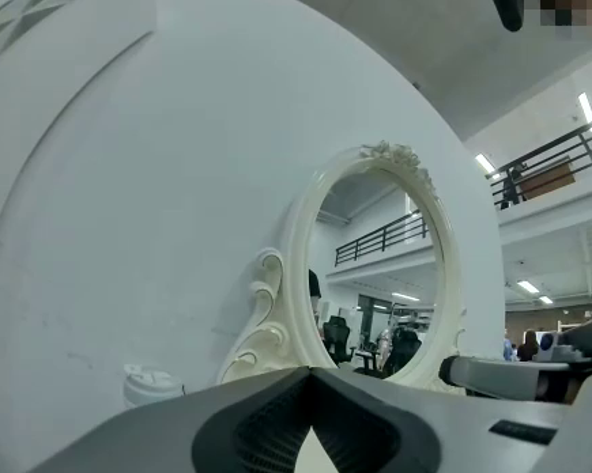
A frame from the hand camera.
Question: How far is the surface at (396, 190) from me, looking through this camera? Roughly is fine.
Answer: Its depth is about 59 cm.

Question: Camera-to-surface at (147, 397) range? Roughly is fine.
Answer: The depth is 19 cm.

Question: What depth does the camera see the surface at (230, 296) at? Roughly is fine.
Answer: The surface at (230, 296) sits about 38 cm away.

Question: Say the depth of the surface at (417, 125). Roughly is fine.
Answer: 80 cm or so.

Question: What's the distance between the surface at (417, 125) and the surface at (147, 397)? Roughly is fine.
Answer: Estimated: 121 cm.

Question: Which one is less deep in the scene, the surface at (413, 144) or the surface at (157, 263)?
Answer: The surface at (157, 263), it seems.

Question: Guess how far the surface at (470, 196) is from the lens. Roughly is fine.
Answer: Depth: 81 cm.

